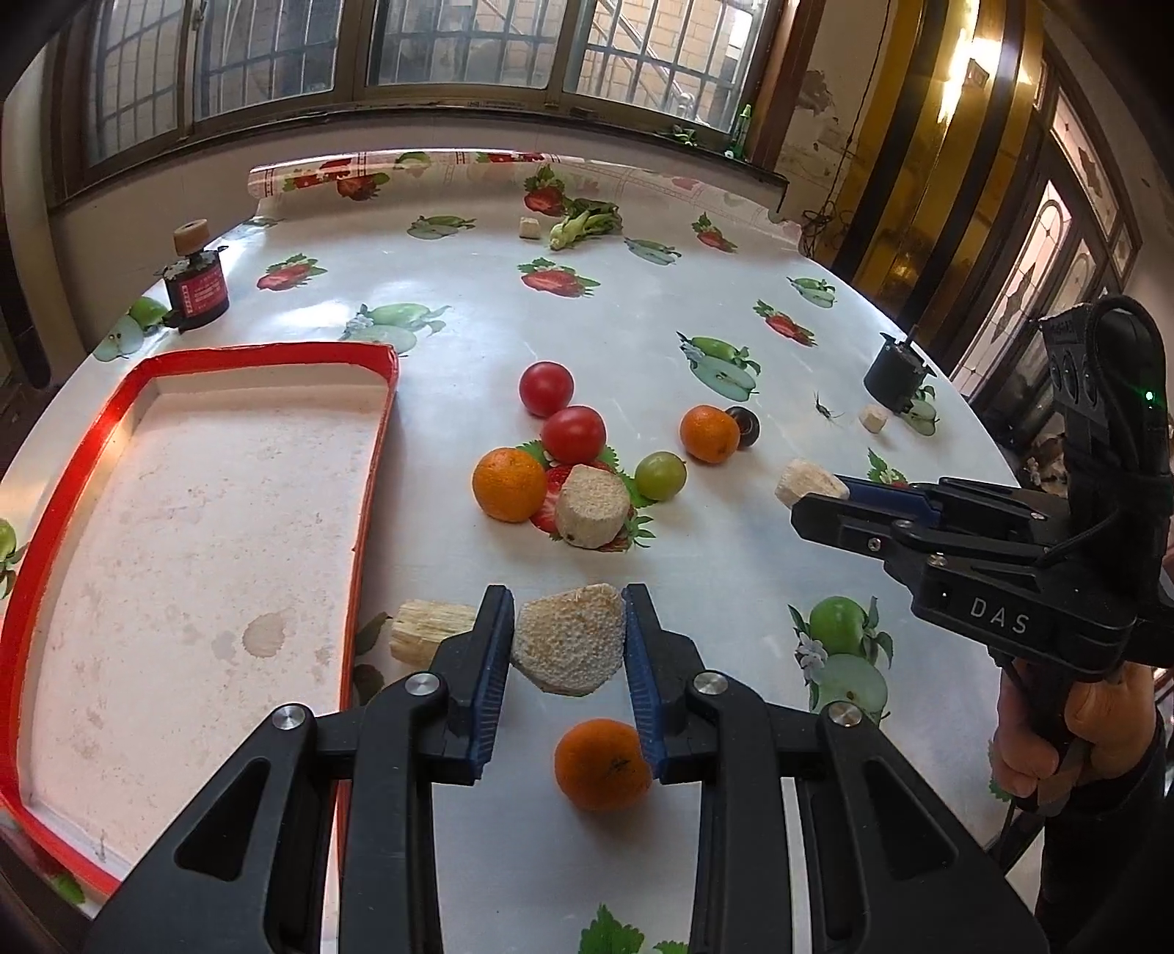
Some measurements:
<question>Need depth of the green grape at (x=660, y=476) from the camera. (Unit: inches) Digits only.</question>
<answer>9.0</answer>
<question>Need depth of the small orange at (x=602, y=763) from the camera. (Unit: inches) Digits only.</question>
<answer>4.9</answer>
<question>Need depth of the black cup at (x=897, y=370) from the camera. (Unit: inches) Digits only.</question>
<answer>14.1</answer>
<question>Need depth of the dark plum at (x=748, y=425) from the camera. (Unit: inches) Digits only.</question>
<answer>10.6</answer>
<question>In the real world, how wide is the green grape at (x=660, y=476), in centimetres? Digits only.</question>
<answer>2.8</answer>
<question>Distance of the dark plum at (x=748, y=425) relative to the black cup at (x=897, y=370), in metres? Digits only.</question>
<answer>0.249</answer>
